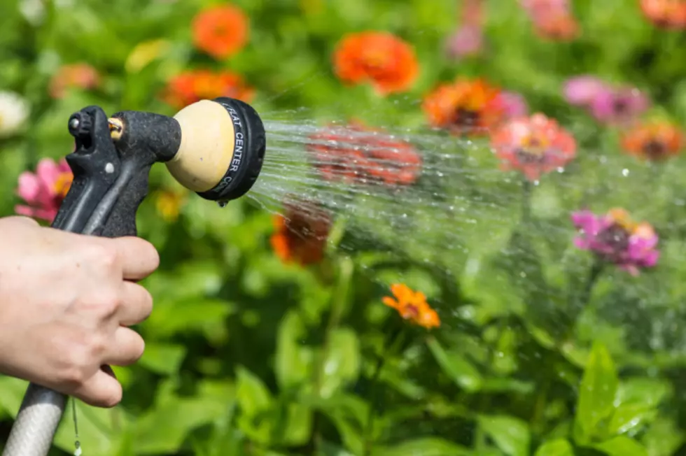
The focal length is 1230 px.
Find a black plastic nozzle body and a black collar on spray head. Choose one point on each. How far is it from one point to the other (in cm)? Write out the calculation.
Black plastic nozzle body: pixel (113, 169), depth ≈ 65.9 cm
Black collar on spray head: pixel (241, 152), depth ≈ 69.4 cm
Gap across the image ≈ 6.7 cm
Depth gap = 69.4 - 65.9 = 3.5 cm
Distance = √(gap across the image² + depth gap²) = √(6.7² + 3.5²) = 7.6 cm
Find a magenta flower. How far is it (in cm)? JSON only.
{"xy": [617, 239], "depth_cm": 90.9}
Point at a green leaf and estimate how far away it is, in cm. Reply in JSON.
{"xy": [596, 392], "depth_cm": 83.7}
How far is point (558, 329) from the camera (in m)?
0.964
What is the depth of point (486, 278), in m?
0.993
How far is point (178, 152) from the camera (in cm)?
68.4
